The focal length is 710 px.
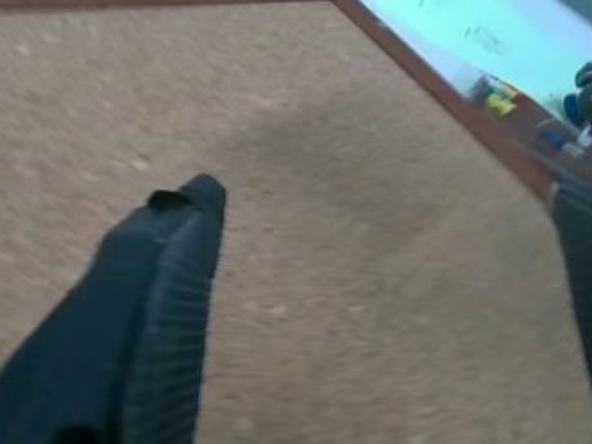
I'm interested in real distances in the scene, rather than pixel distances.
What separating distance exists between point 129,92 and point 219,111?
0.031m

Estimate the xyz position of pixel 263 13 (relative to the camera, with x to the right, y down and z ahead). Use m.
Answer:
(-0.015, -0.096, 0.318)

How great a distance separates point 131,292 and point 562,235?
6.0 centimetres

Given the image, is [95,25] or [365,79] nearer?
[95,25]

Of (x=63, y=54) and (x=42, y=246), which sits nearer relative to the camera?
(x=42, y=246)

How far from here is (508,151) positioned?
324mm

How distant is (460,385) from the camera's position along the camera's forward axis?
0.207 m

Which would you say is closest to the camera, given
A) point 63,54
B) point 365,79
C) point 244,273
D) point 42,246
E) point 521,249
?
point 42,246

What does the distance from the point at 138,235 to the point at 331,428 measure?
111 millimetres

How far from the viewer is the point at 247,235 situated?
8.36 inches

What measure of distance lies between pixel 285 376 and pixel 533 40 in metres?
0.120

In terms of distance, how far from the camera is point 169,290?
77 millimetres

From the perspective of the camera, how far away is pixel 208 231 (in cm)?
9.8

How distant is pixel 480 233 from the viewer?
0.871ft

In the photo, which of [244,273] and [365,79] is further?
[365,79]

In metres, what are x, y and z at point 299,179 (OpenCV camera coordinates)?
(0.001, -0.014, 0.241)

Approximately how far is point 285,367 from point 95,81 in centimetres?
11.3

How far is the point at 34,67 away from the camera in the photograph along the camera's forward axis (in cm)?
22.1

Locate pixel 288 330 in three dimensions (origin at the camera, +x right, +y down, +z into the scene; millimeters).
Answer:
(-2, 29, 194)

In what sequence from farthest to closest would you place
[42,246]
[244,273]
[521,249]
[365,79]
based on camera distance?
[365,79]
[521,249]
[244,273]
[42,246]

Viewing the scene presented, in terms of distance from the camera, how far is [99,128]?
217mm

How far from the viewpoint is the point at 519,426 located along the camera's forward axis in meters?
0.205

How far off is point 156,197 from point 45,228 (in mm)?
91
